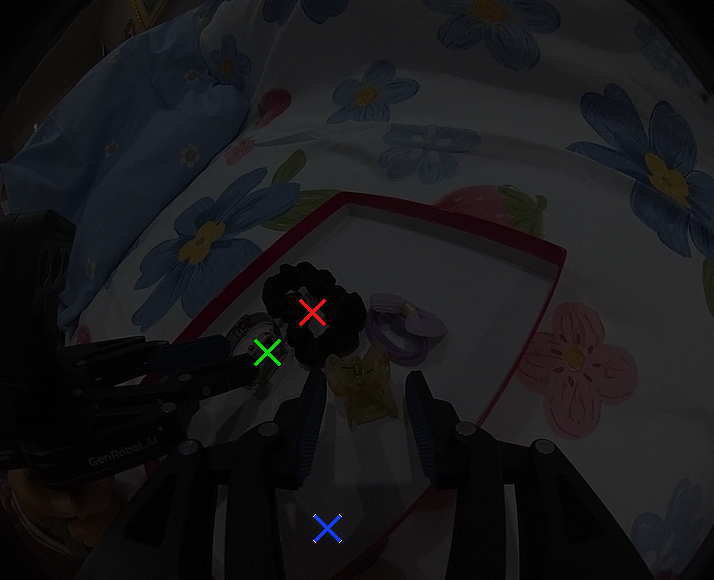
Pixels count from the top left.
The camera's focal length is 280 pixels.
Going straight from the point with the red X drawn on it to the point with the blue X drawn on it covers 14.1 cm.
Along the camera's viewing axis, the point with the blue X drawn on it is 10.5 cm out.
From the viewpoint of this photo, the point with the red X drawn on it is 19.4 cm away.
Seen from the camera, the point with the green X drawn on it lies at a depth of 17.4 cm.
